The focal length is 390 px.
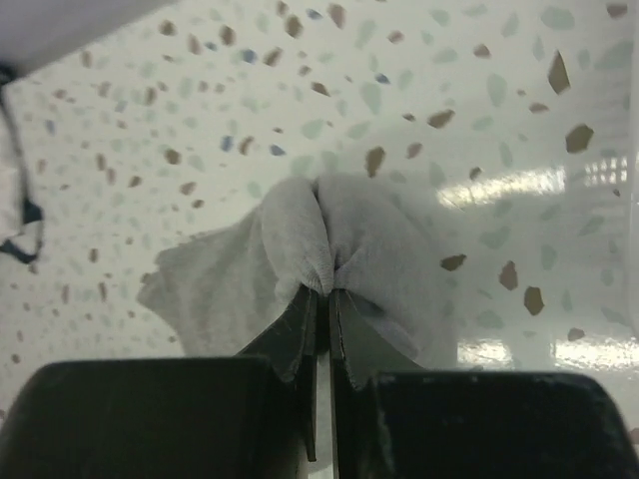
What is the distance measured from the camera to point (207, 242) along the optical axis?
39.1cm

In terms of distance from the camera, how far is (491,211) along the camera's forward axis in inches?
11.11

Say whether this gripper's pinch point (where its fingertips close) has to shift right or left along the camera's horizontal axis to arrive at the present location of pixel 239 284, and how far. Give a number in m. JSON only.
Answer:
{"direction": "left", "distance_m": 0.080}

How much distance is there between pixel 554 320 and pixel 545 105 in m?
0.148

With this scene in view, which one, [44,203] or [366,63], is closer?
[366,63]

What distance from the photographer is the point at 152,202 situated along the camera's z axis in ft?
1.380

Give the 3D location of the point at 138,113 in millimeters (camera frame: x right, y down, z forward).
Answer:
(-203, -142, 418)

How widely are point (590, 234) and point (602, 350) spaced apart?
79 mm

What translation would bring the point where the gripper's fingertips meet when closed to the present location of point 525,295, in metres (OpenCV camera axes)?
(0.143, 0.018, 0.129)

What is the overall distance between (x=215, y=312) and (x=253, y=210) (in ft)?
0.355

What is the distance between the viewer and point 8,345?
567mm

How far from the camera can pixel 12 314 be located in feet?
1.823

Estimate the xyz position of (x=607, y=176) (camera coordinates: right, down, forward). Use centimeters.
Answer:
(18.1, -4.5, 25.1)

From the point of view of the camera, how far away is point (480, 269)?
0.289 meters

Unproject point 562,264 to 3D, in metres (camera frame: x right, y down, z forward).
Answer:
(0.161, 0.013, 0.267)

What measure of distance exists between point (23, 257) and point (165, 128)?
0.971 ft

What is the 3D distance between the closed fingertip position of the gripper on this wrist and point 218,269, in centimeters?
25.2

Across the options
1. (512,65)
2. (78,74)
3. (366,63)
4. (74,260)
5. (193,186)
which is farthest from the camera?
(74,260)

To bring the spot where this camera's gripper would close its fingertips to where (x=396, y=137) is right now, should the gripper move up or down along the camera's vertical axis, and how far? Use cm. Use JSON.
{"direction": "up", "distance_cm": 10.2}

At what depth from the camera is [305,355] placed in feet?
0.263

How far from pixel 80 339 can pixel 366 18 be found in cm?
49.5

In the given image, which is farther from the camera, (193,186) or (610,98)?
(193,186)

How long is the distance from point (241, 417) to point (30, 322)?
65.7 cm

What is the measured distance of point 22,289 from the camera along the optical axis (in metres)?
0.540

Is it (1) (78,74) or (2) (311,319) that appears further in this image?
(1) (78,74)

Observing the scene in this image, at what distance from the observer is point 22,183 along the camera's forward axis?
509mm

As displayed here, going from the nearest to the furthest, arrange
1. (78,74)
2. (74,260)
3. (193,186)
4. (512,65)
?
1. (512,65)
2. (193,186)
3. (78,74)
4. (74,260)
